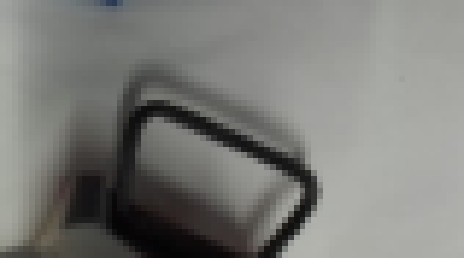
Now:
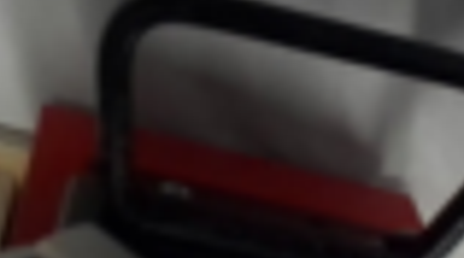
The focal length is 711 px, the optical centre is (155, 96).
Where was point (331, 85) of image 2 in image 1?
out of view
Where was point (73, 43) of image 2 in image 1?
out of view
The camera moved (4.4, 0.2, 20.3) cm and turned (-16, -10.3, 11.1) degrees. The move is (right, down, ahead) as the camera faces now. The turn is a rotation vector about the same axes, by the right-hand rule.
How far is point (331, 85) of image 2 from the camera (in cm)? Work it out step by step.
In image 1: out of view, so can't triangulate
Depth: about 20.6 cm
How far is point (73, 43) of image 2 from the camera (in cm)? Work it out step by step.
In image 1: out of view, so can't triangulate
Depth: about 20.2 cm
